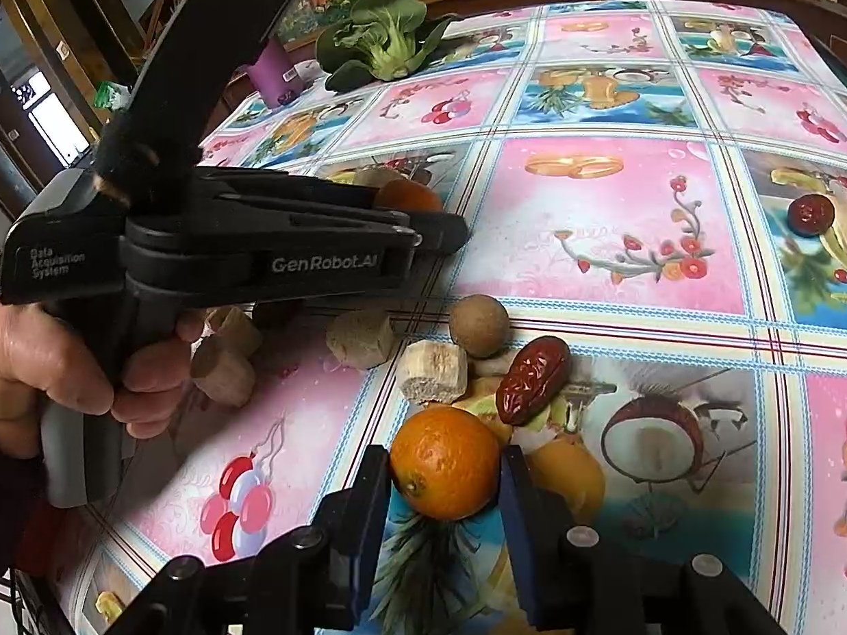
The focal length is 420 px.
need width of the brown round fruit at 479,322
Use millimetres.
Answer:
20
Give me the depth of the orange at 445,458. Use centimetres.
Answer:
10.7
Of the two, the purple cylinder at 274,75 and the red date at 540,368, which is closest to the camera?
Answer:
red date
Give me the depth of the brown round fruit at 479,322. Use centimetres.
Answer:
13.8
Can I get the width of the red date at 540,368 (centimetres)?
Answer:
1.6
